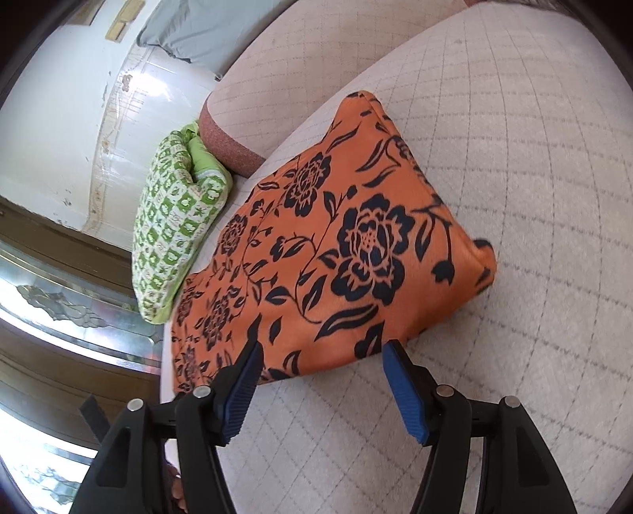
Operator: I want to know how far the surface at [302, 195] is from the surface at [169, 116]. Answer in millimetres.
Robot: 773
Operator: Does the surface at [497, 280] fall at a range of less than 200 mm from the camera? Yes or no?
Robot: yes
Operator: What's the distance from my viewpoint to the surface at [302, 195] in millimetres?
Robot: 238
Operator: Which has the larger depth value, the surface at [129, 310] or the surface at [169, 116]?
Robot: surface at [129, 310]
